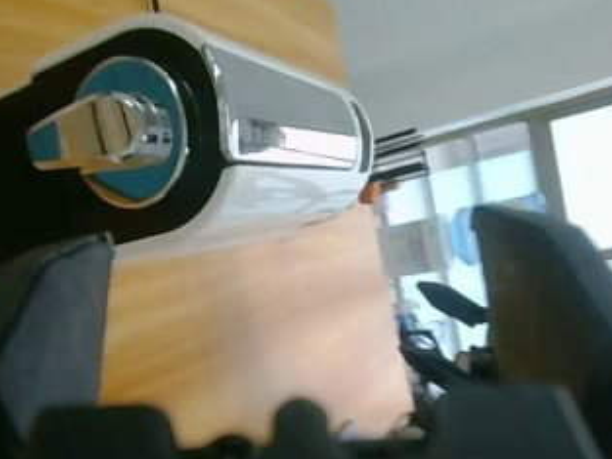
1. Estimate depth: pixel [464, 22]. Tell me briefly.
About 2.33 meters from the camera.
2. Would pixel [571, 8] be more than 1.6 meters from the camera in this shot? Reply YES or NO.
YES
3. What's the 3D distance pixel [444, 116] to pixel [571, 8]? Tell me briefly.
About 0.55 meters apart.
4. Estimate the distance between the camera and pixel [571, 114]. Answer in a sentence.
It's 2.43 meters away.
5. What's the z-distance of pixel [444, 116] from the camera? Answer in a sentence.
I'd estimate 2.40 meters.
6. Depth estimate for pixel [221, 407], please. Tell me briefly.
Roughly 0.56 meters from the viewpoint.
7. Work out how far pixel [352, 30] is from the camera's viewpoint. Tell me briefly.
2.49 meters.
8. How far is pixel [352, 30] away from pixel [538, 145]? Tell me briefly.
Roughly 0.90 meters in a straight line.
